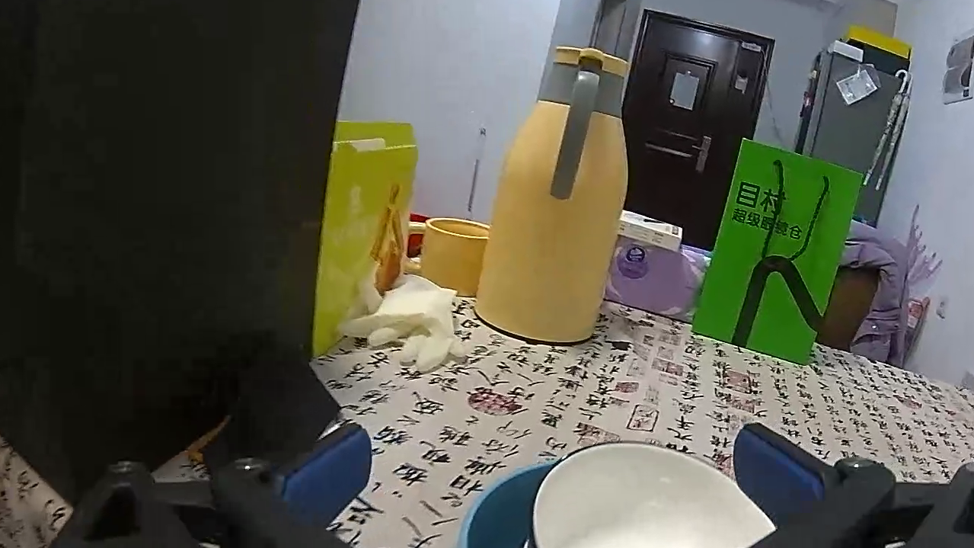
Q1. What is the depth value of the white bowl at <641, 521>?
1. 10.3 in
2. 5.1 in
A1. 1.

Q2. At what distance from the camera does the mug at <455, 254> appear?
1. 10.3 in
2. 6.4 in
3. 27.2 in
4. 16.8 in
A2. 3.

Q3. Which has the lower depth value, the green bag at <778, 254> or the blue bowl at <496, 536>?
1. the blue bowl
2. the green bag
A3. 1.

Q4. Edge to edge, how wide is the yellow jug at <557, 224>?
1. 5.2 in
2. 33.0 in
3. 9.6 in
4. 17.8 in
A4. 1.

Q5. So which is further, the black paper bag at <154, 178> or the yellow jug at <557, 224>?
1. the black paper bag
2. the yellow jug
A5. 2.

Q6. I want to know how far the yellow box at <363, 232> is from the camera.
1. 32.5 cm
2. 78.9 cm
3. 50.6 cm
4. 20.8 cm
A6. 3.

